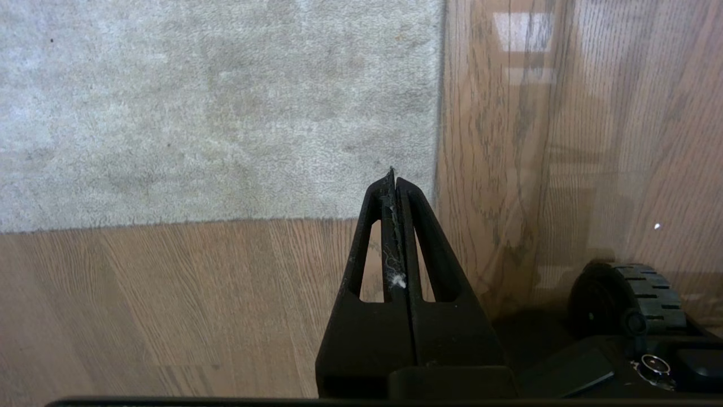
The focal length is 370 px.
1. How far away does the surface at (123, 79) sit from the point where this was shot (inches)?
16.8 in.
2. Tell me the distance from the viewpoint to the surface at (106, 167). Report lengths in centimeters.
47.8 cm.
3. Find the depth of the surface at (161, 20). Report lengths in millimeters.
399 mm.
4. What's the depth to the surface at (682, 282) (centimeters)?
54.1 cm.
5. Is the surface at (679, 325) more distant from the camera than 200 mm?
Yes.
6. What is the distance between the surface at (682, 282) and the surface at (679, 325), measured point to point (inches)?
7.2 in.
